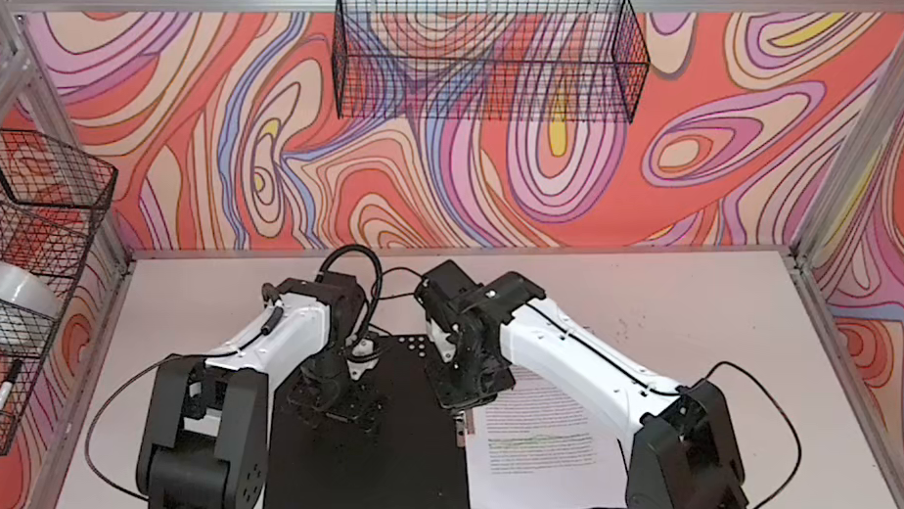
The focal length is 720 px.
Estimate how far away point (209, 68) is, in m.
1.022
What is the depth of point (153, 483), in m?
0.594
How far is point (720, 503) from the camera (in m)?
0.629
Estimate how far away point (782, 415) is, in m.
0.626
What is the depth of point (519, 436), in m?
1.001
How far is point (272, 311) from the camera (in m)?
0.711
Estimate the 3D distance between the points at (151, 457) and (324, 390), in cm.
30.9
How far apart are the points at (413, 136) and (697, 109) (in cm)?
43.1
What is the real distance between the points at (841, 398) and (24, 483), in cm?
117.3
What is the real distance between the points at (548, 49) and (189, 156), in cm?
57.2
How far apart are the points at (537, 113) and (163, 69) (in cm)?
54.8
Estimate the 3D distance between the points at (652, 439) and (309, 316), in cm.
35.7
